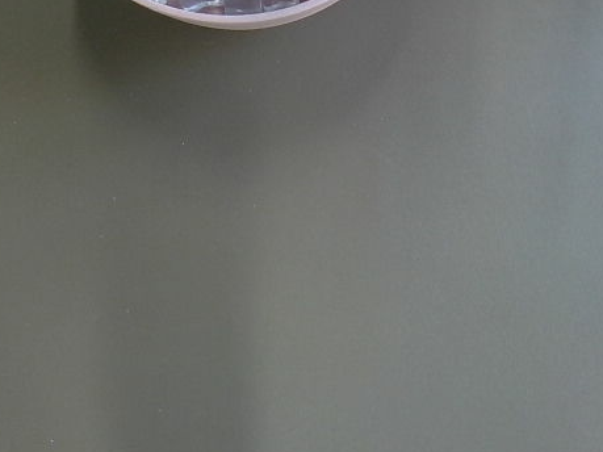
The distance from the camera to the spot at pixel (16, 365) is 14.6in.
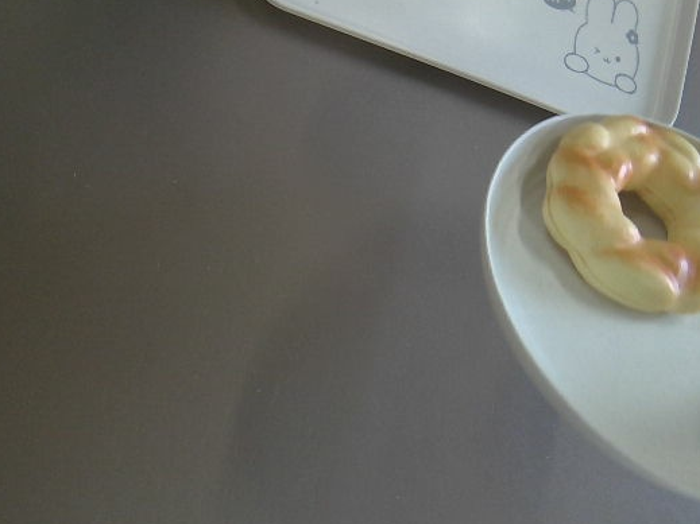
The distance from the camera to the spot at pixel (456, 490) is 15.1in.
